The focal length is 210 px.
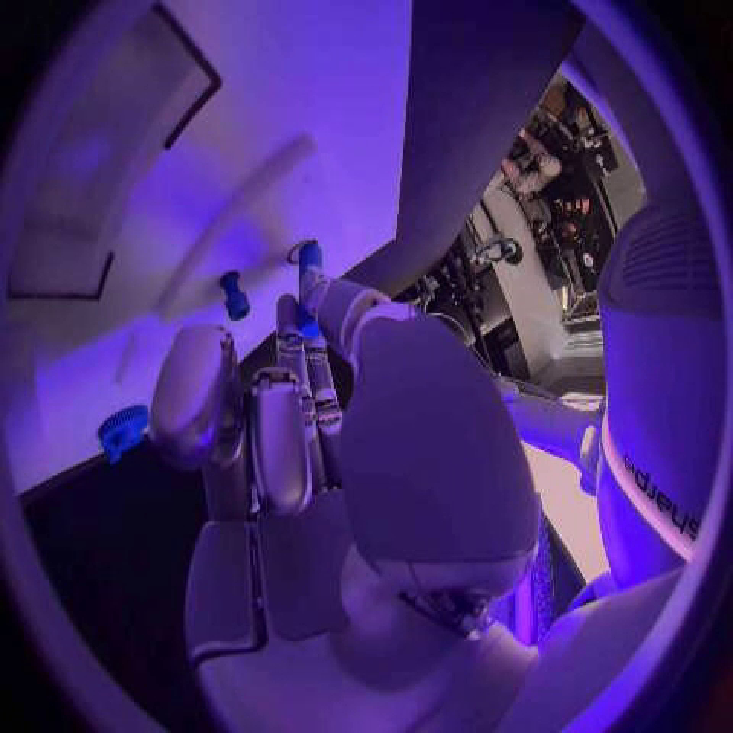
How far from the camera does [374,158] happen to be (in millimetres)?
97

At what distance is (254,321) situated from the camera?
0.585ft

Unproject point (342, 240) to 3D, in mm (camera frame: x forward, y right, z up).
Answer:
(160, -15, 84)

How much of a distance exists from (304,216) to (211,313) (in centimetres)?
8.2

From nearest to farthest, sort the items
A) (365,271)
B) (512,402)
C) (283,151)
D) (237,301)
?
(283,151) → (237,301) → (365,271) → (512,402)

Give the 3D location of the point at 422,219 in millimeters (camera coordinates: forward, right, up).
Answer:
(220, 74, 143)

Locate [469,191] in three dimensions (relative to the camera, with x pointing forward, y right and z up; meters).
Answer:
(0.210, 0.142, 0.183)

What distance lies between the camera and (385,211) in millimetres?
160

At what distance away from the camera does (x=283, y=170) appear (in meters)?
0.071

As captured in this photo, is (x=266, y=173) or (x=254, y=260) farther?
(x=254, y=260)

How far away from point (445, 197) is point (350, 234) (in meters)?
0.131

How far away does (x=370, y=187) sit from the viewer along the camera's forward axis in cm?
11.9

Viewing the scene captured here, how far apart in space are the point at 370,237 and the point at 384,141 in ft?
0.331

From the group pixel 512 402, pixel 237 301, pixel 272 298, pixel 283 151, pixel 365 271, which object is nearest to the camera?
pixel 283 151

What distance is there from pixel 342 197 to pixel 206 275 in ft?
0.291

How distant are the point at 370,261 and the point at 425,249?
0.162 m

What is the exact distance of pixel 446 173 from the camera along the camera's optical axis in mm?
149

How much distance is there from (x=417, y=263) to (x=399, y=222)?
9.37 inches

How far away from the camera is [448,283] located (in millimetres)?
579

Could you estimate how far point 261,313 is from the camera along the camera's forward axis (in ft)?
0.580

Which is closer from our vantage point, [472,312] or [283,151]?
[283,151]

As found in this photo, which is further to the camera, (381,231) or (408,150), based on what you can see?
(381,231)

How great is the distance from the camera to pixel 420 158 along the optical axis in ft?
0.383
